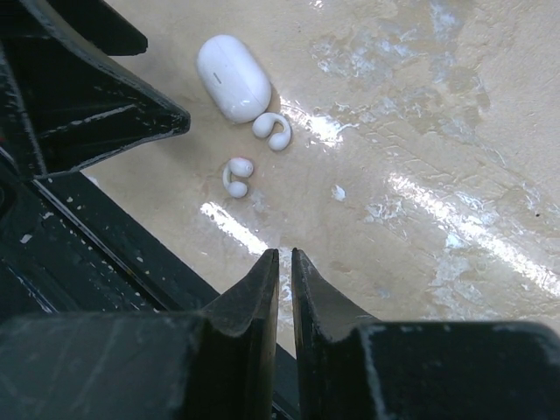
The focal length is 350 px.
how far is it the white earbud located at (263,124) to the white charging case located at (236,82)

3.3 cm

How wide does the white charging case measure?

3.9 cm

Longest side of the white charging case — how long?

6.5 cm

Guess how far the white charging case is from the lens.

23.3 cm

